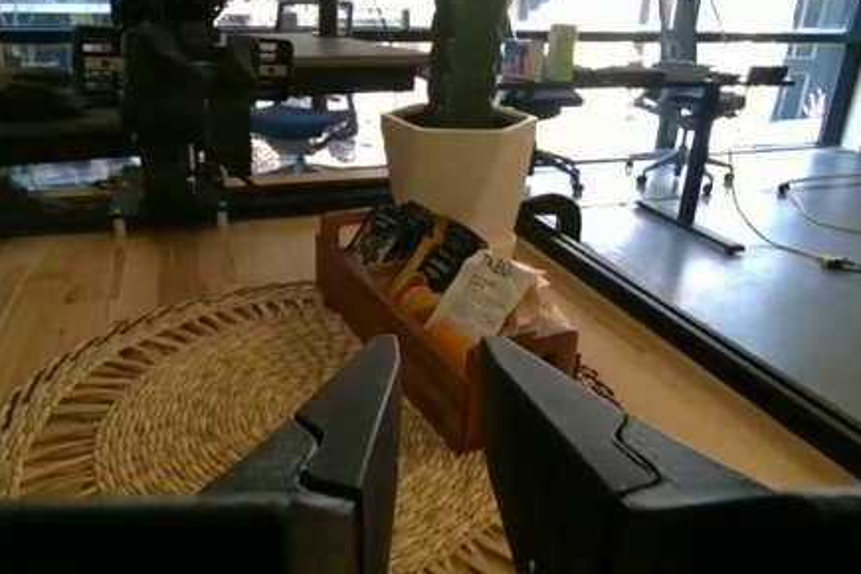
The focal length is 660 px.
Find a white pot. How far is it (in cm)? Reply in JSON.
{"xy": [458, 161], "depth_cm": 56.2}
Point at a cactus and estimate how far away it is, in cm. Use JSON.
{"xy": [474, 2], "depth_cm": 56.2}
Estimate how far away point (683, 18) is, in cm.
379.0
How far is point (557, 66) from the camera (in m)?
2.495
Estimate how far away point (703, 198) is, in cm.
354.0
